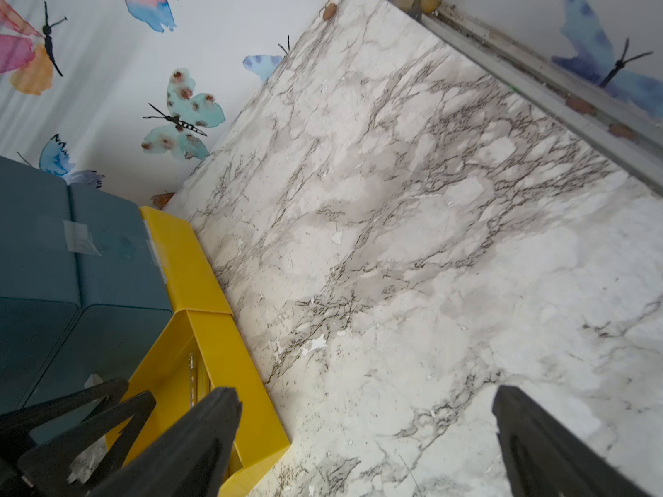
Checking pixel [165, 472] against pixel [332, 100], the one with less depth is pixel [165, 472].
The camera sees pixel [585, 23] at a depth of 21.0 cm.
As far as I can tell, pixel [165, 234] is 40.7 cm from the camera.
In this photo, of pixel [364, 107] and pixel [241, 129], the more distant one is pixel [241, 129].
In camera coordinates, pixel [183, 71] has a depth of 43.4 cm.
The 3D distance between pixel [183, 71] and pixel [585, 23] comes to 48.7 cm.
The direct distance between pixel [165, 234] and pixel [241, 129] works out to 19.6 cm.
Going straight from pixel [332, 100] to pixel [364, 107] covers 5.8 cm.
